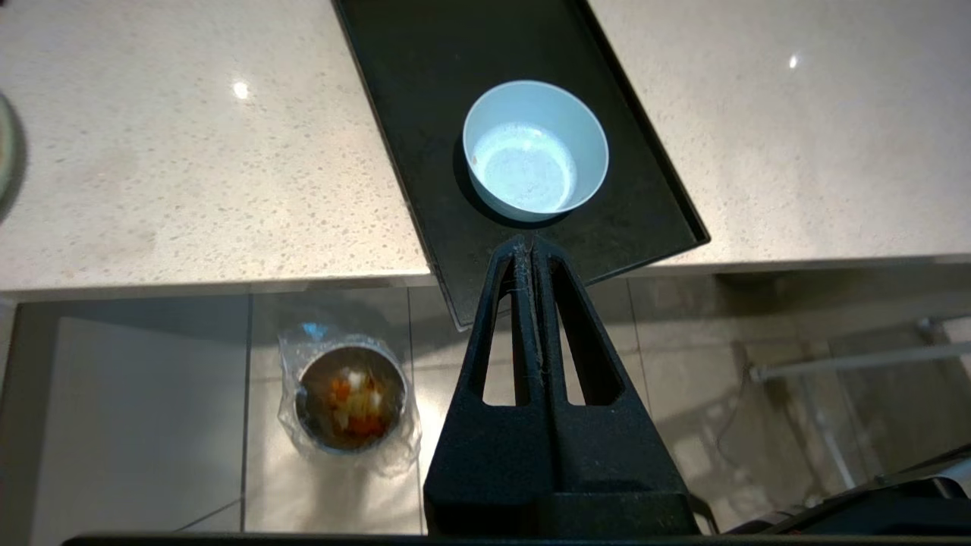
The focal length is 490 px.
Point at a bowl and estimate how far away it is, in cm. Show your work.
Pixel: (534, 139)
Edges: (512, 81), (557, 215)
Apparent size = √((557 - 512)² + (215 - 81)²) = 141 px
Real size ≈ 11.8 cm
Distance = focal length · real size / apparent size = 490 · 11.8 / 141 = 41.0 cm
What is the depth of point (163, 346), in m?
0.644
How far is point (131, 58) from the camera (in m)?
0.399
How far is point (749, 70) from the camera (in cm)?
53.9
